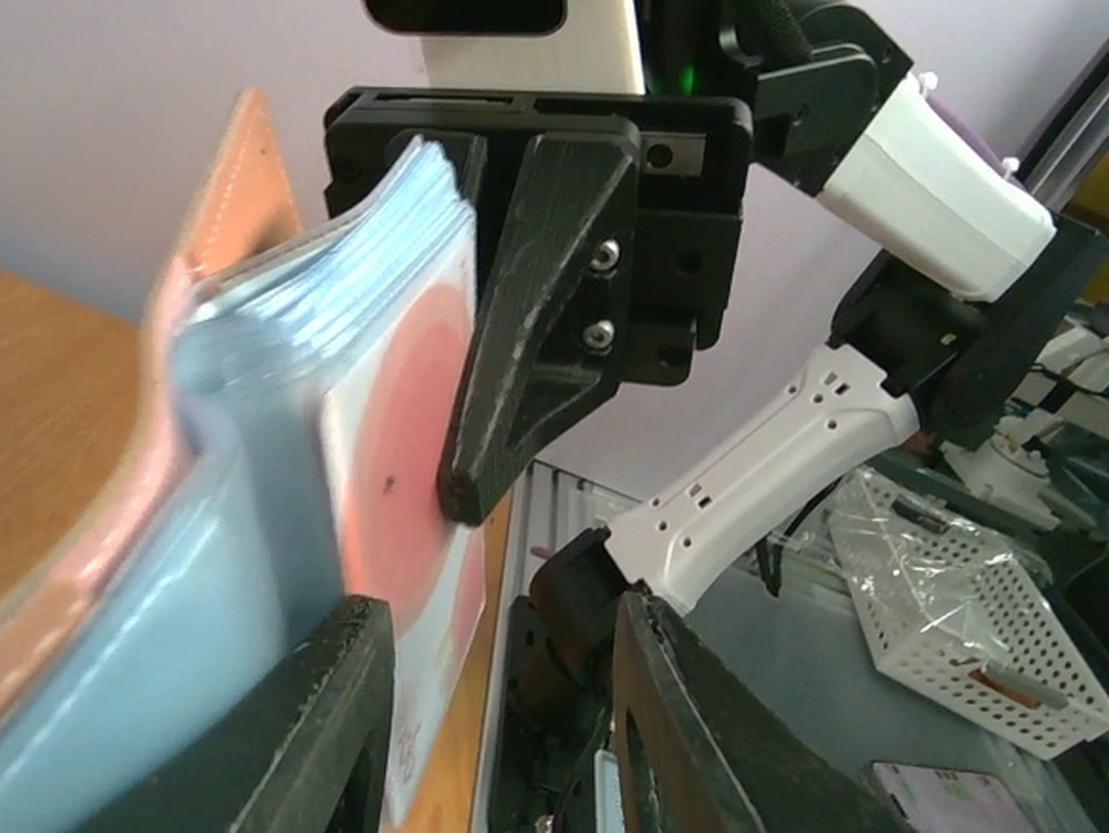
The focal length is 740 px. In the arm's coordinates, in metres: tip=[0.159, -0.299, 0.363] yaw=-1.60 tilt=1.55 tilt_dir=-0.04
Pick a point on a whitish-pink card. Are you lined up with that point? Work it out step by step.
Whitish-pink card: at (400, 438)
Spot straight below the gripper: (399, 819)
Gap right in the picture ~ -0.020 m
Gap up in the picture ~ 0.013 m
Picture right, in the arm's axes = (cos(yaw), sin(yaw)) = (cos(-1.60), sin(-1.60)) = (-0.029, -1.000)
Picture up, in the arm's axes = (-sin(yaw), cos(yaw)) = (1.000, -0.029)
Move = gap right * picture right + gap up * picture up = -0.020 * (-0.029, -1.000) + 0.013 * (1.000, -0.029) = (0.014, 0.020) m
New position = tip + move = (0.159, -0.299) + (0.014, 0.020) = (0.173, -0.279) m
Distance to move = sqrt(0.014**2 + 0.020**2) = 0.024 m
Lined up (within 0.02 m)? 0.024 >= 0.02, so no
